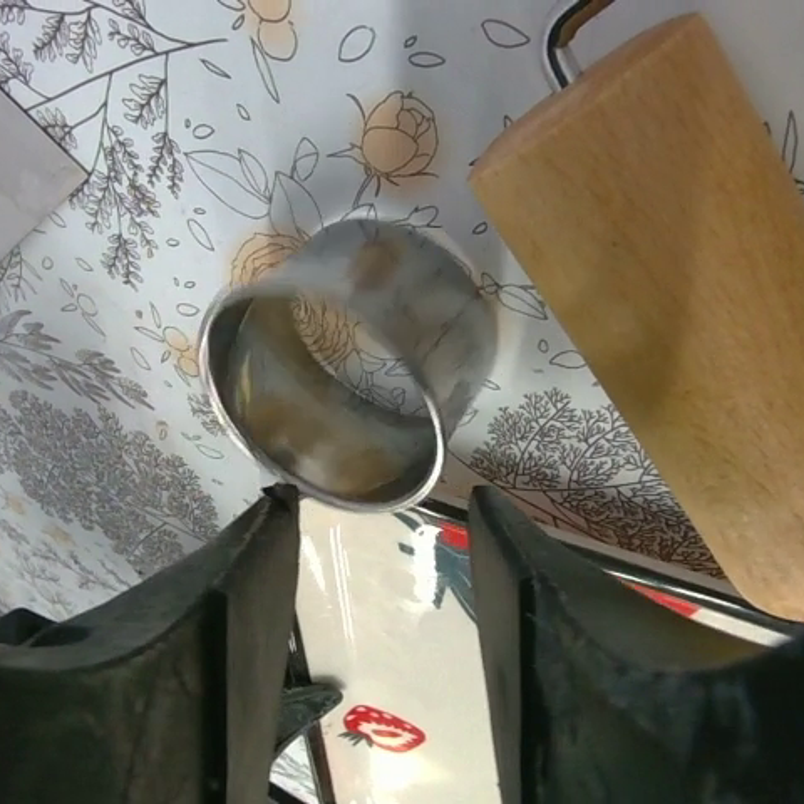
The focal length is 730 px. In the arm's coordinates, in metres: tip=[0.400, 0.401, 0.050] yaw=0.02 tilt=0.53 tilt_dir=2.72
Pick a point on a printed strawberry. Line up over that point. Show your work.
Printed strawberry: pixel (377, 729)
Where the gripper would land: (397, 480)
Error right in the image ≈ -0.029 m
Error up in the image ≈ -0.184 m
Image right, in the arm's axes = (cos(yaw), sin(yaw)) = (cos(0.02), sin(0.02)) = (1.000, 0.020)
Image up, in the arm's axes = (-sin(yaw), cos(yaw)) = (-0.020, 1.000)
Move = error right * image right + error up * image up = -0.029 * (1.000, 0.020) + (-0.184) * (-0.020, 1.000) = (-0.025, -0.185) m
New position = tip + move = (0.400, 0.401) + (-0.025, -0.185) = (0.375, 0.216) m
Distance to move = sqrt((-0.025)^2 + (-0.185)^2) = 0.187 m
Already lined up (within 0.02 m)? 0.187 >= 0.02, so no
